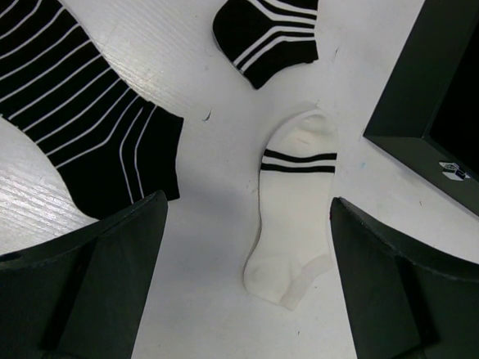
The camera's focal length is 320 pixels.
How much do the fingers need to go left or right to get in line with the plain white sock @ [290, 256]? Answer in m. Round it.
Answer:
right: 0.03
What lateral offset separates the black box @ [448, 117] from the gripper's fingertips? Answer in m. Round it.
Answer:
right: 0.20
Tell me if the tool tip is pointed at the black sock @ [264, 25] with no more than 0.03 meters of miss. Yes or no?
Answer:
Yes.
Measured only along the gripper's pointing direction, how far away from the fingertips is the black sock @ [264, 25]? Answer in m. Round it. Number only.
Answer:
0.19
